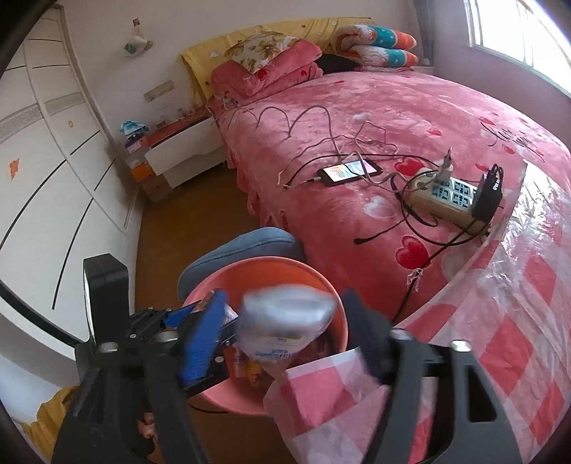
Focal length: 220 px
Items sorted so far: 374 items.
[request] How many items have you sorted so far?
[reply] I have sorted 374 items so far.
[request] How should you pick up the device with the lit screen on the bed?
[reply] Gently by its edges, minding the cable.
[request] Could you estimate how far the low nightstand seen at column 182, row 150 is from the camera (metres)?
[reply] 1.222 metres
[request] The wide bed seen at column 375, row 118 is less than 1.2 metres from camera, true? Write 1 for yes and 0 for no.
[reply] 1
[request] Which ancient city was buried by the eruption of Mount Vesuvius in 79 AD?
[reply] Pompeii was buried by the eruption of Mount Vesuvius in 79 AD.
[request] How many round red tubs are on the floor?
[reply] One.
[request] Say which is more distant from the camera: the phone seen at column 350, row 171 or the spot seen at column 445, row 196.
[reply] the phone
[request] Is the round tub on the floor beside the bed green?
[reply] No, the tub is red.
